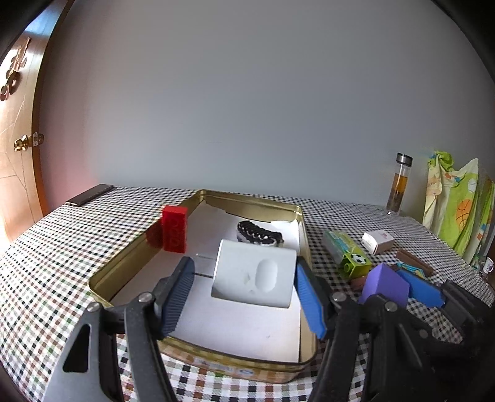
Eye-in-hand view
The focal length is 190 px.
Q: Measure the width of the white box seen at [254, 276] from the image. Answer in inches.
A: Around 1.8 in
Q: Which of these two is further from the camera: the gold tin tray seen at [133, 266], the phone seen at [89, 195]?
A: The phone
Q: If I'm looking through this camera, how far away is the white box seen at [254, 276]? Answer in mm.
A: Around 100 mm
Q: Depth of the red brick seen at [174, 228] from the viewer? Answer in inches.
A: Around 8.9 in
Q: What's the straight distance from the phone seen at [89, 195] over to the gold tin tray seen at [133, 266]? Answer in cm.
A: Around 37.6 cm
